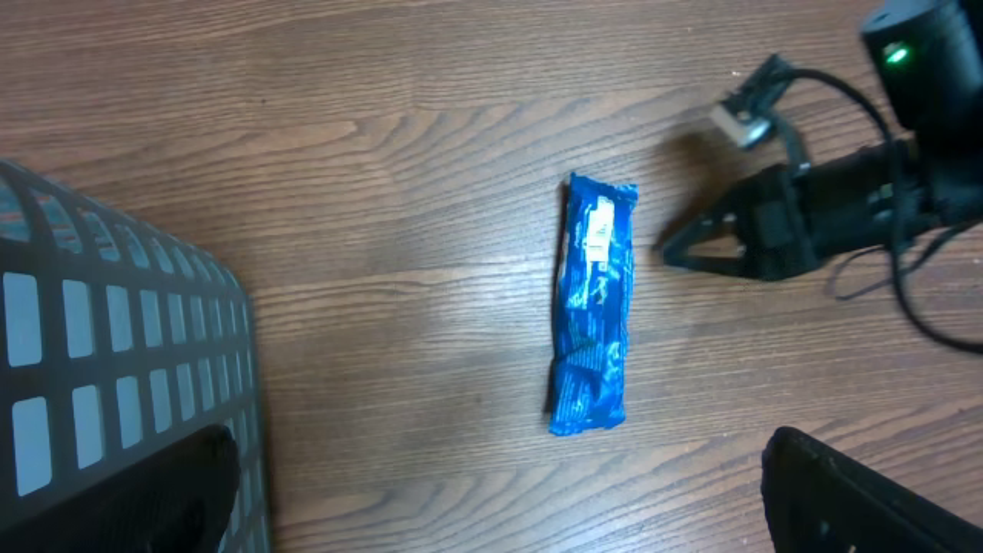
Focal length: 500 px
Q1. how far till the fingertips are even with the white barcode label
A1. approximately 286 millimeters

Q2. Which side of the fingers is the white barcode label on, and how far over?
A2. right: 81 millimeters

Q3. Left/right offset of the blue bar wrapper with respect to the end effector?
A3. right: 74 millimeters

